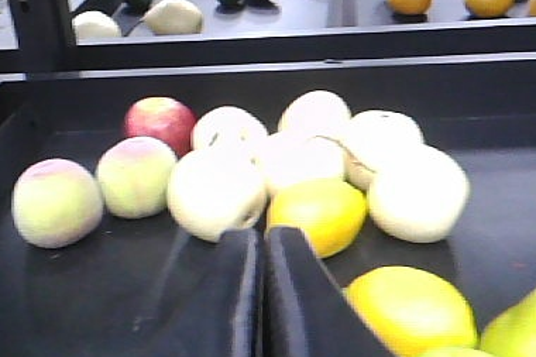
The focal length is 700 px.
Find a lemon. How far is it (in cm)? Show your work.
Pixel: (326, 208)
Edges: (281, 189), (358, 234)
Span in the image = √((358 − 281)² + (234 − 189)²) = 89 px
True span ≈ 7.3 cm
Distance = focal length × true span ÷ span in the image = 700 × 7.3 ÷ 89 = 57.4 cm
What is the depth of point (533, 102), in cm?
80.3
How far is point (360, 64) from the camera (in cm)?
79.8
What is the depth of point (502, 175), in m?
0.69
